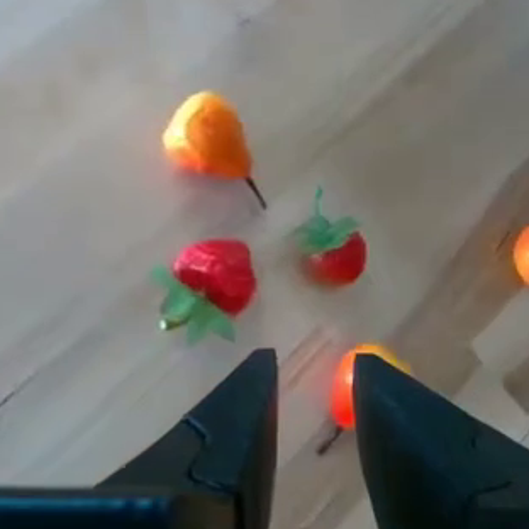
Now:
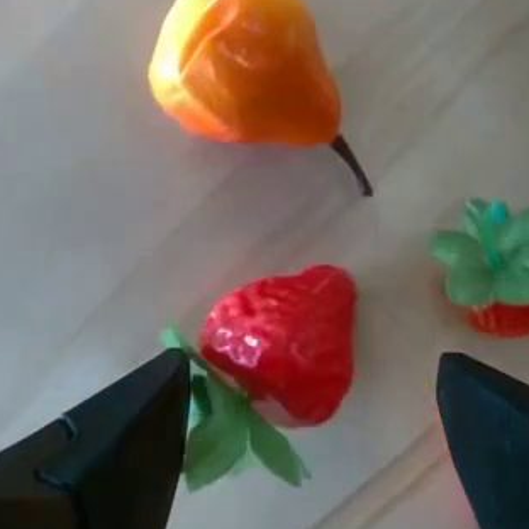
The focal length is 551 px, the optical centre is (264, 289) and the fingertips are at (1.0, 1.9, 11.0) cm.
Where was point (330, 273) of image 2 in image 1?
[242, 246]
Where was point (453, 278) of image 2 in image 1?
[303, 244]
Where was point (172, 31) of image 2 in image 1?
[181, 116]
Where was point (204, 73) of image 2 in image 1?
[194, 135]
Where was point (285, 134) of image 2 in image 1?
[225, 167]
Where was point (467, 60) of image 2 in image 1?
[314, 148]
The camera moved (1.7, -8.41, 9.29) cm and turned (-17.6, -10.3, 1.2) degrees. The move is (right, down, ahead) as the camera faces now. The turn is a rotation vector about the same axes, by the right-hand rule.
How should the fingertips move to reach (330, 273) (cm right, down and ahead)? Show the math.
In image 1: (242, 246)
Lens distortion: small
Without the rotation = (242, 246) rotated by (17.6, 10.3, -1.2) degrees = (342, 63)
Disparity in y = 63 - 273 = -210 px
Pixels from centre = 63 - 289 = -226 px
Depth = (focal length * move down - pixels from centre * move ahead) / disparity = (551 * (-8.41) - (-226) * 9.29) / (-210) = (-4633.91 - (-2099.54)) / (-210) = -2534.37 / (-210) = 12.1 cm
Right of the camera = (x - centre x) * depth / focal length = (330 - 264) * 12.1 / 551 = 1.4 cm
Down from the camera = (y - centre y) * depth / focal length = (273 - 289) * 12.1 / 551 = -0.4 cm
From the fingertips = (right, down, depth) - fingertips = (1.4, -0.4, 12.1) - (1.0, 1.9, 11.0) = (0.4, -2.3, 1.1) cm
Would the fingertips close on that exact spot? no
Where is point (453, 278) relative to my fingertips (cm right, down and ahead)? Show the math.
In image 1: (303, 244)
Lens distortion: small
Without the rotation = (303, 244) rotated by (17.6, 10.3, -1.2) degrees = (410, 56)
Disparity in y = 56 - 278 = -222 px
Pixels from centre = 56 - 289 = -233 px
Depth = (focal length * move down - pixels from centre * move ahead) / disparity = (551 * (-8.41) - (-233) * 9.29) / (-222) = (-4633.91 - (-2164.57)) / (-222) = -2469.34 / (-222) = 11.1 cm
Right of the camera = (x - centre x) * depth / focal length = (453 - 264) * 11.1 / 551 = 3.8 cm
Down from the camera = (y - centre y) * depth / focal length = (278 - 289) * 11.1 / 551 = -0.2 cm
From the fingertips = (right, down, depth) - fingertips = (3.8, -0.2, 11.1) - (1.0, 1.9, 11.0) = (2.8, -2.1, 0.1) cm
Would the fingertips close on that exact spot? no
